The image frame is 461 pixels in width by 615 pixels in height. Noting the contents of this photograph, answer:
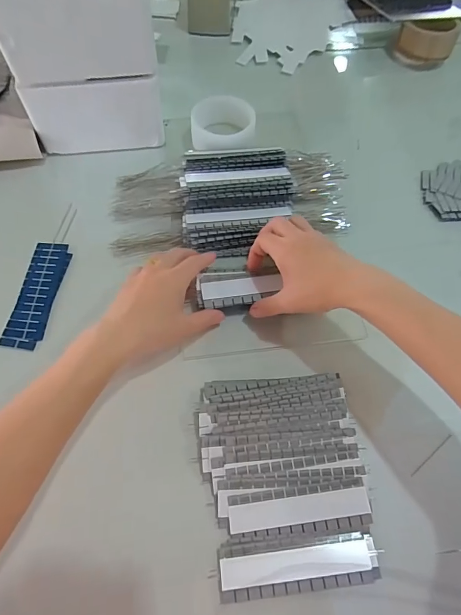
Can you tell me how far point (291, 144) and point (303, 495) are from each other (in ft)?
1.555

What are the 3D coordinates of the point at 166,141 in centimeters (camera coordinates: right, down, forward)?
(-9.4, -24.1, 56.7)

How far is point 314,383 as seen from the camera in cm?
38.7

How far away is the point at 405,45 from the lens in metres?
0.654

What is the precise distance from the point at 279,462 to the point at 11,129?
54.6cm

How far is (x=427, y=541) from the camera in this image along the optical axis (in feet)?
1.140

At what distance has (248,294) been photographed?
0.423 meters

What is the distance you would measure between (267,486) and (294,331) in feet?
0.529

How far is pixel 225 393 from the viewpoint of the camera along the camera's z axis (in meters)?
0.380

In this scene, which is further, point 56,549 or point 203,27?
point 203,27

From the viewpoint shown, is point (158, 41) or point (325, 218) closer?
point (325, 218)

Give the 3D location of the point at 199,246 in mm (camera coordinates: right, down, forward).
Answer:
(-37, -72, 460)

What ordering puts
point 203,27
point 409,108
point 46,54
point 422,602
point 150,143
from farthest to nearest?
1. point 203,27
2. point 409,108
3. point 150,143
4. point 46,54
5. point 422,602

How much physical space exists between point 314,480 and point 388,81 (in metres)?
0.642

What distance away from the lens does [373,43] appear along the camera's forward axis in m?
0.693

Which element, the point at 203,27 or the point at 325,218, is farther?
the point at 203,27

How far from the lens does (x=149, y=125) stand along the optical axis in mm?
526

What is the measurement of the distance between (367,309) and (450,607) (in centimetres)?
25.9

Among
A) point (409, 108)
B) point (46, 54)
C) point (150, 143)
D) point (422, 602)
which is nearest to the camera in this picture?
point (422, 602)

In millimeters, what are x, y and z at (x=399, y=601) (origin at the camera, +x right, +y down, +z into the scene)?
(140, 242, 321)

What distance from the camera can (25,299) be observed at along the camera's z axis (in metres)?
0.440

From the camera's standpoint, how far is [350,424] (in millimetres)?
376

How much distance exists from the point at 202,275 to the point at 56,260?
0.180m
